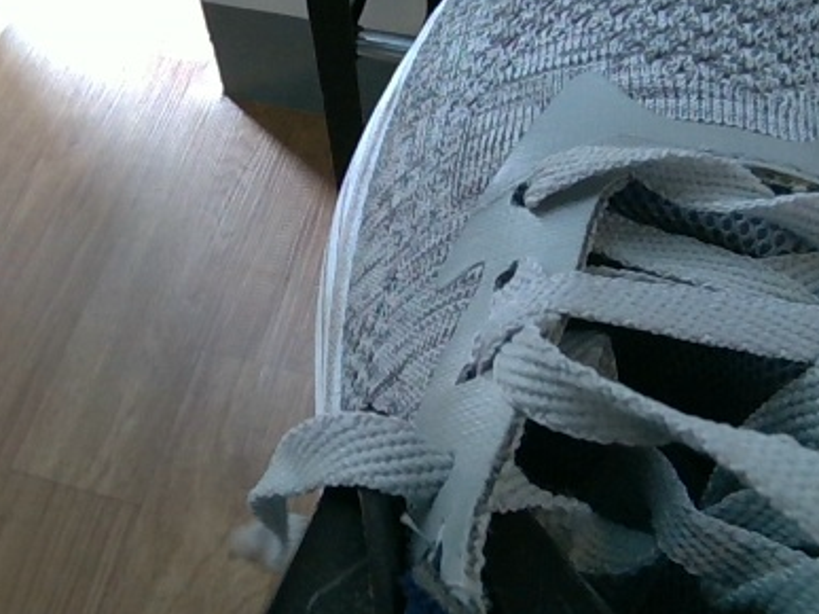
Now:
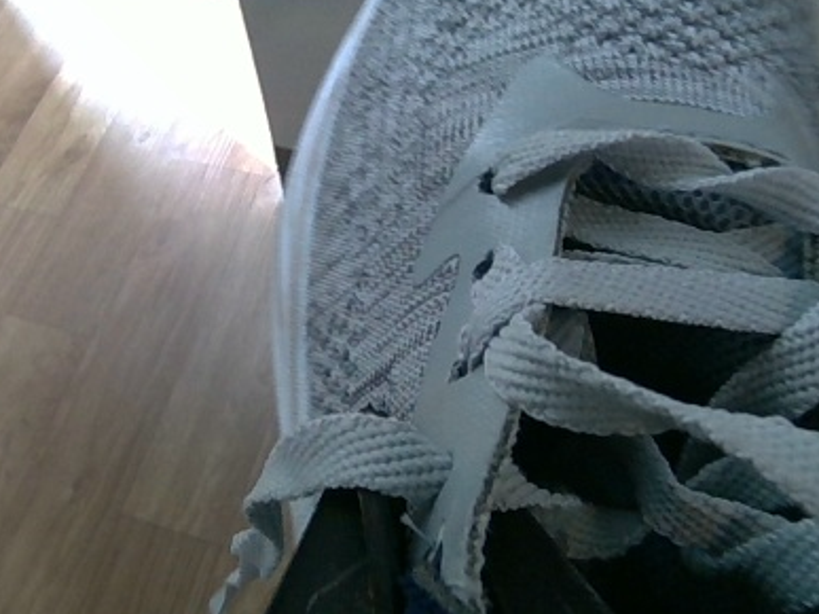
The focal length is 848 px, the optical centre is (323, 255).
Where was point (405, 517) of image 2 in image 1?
on the gripper
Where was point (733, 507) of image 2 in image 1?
on the gripper
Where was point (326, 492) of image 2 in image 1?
on the gripper
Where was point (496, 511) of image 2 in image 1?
on the gripper
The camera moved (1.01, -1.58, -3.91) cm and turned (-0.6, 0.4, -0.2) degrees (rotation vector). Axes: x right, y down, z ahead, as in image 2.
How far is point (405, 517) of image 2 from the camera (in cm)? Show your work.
In image 1: it moves with the camera, so can't triangulate
Estimated depth ~ 7.9 cm
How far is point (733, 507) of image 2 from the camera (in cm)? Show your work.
In image 1: it moves with the camera, so can't triangulate
Estimated depth ~ 8.7 cm
